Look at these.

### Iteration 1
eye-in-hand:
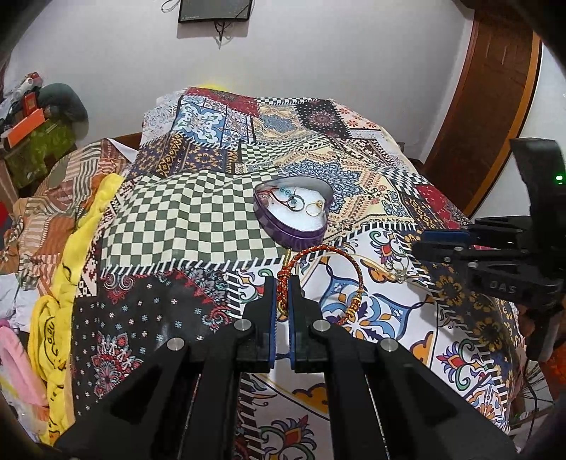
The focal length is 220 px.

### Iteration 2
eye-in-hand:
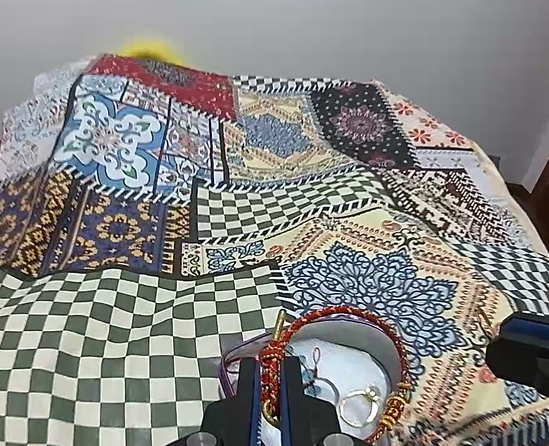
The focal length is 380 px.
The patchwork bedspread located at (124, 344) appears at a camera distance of 213 millimetres.
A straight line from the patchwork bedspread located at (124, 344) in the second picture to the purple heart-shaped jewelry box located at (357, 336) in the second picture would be 142 millimetres long.
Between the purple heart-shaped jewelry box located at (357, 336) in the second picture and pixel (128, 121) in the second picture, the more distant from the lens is pixel (128, 121) in the second picture.
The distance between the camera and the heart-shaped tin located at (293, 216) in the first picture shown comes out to 254 millimetres.
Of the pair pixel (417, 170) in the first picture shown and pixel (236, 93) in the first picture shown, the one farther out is pixel (417, 170) in the first picture shown.
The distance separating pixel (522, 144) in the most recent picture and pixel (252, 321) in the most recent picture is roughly 2151 millimetres.
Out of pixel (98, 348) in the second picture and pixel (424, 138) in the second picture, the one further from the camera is pixel (424, 138) in the second picture.
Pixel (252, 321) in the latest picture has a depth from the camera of 237 millimetres.
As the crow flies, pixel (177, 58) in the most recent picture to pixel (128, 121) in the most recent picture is 905 millimetres.
